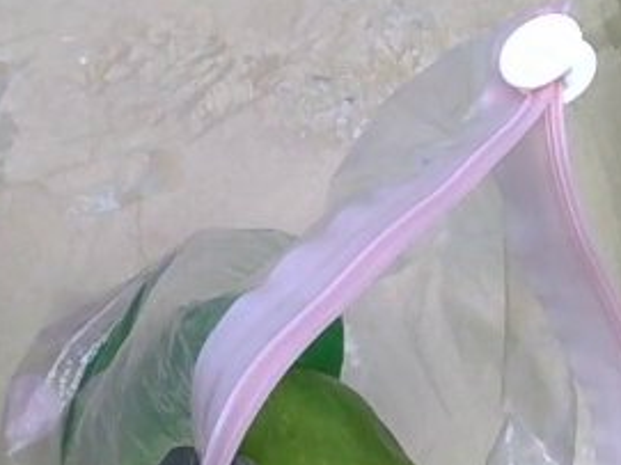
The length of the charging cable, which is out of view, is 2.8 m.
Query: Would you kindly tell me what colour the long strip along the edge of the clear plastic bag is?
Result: The strip along the edge of the bag is pink.
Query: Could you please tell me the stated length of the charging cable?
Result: The stated length of the charging cable is 2.8 m.
Query: Estimate the camera's range to point column 262, row 365. Round it. Reply in plain English.
Result: Estimated at 0.15 m.
Query: What distance is point column 120, row 159 from the camera at? Round it. Reply in plain English.
Result: Depth: 0.46 m.
Query: Is point column 379, row 454 more in the foreground than point column 502, row 10? Yes or no?
Result: yes
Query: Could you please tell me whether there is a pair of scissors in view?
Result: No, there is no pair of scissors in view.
Query: How far is the white slider @ column 544, row 56 from where the picture was taken? Round it. Reply in plain English.
Result: About 0.18 m.
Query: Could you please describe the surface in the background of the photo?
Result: It is a beige surface with a mottled, stone-like pattern.
